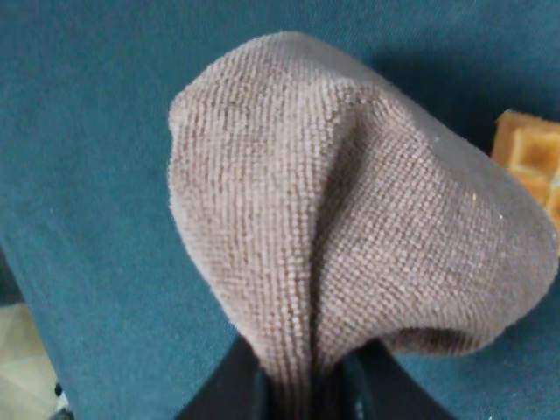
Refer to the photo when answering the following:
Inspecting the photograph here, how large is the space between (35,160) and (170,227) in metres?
0.113

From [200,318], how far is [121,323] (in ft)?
0.209

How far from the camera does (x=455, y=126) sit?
1.052ft

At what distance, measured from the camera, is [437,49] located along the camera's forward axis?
0.316 m

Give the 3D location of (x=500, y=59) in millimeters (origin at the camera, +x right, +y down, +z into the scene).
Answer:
(127, -85, 309)

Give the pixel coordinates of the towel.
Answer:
(350,219)

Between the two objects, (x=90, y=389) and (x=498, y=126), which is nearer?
(x=498, y=126)

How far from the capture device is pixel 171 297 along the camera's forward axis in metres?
0.384

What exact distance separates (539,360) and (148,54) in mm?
318

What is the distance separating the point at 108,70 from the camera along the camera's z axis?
1.204 feet

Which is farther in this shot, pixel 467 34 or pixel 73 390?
pixel 73 390

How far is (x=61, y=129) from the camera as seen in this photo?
1.255 ft

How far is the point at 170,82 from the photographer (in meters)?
0.358

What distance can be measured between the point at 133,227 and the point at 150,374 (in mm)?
111

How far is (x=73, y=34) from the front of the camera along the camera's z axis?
36.9 cm

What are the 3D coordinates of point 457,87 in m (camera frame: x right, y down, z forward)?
(0.105, -0.071, 0.317)

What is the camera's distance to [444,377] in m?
0.347
